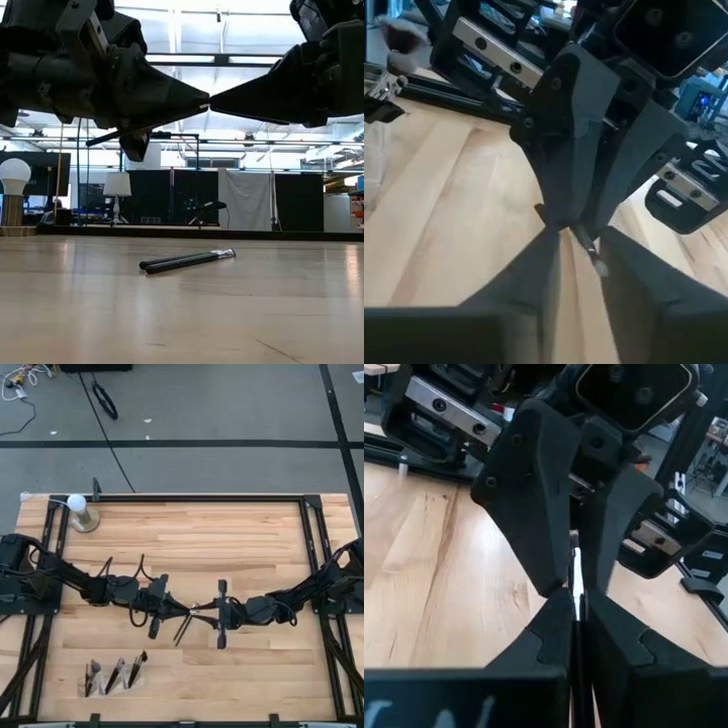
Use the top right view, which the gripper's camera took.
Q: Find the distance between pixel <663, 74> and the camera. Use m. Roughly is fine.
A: 0.17 metres
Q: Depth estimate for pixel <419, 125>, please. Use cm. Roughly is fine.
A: 46 centimetres
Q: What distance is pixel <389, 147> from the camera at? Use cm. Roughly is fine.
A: 39 centimetres
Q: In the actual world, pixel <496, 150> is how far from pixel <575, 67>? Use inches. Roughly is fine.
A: 13 inches
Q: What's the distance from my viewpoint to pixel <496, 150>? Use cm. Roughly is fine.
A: 46 centimetres
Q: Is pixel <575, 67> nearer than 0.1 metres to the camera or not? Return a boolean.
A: false
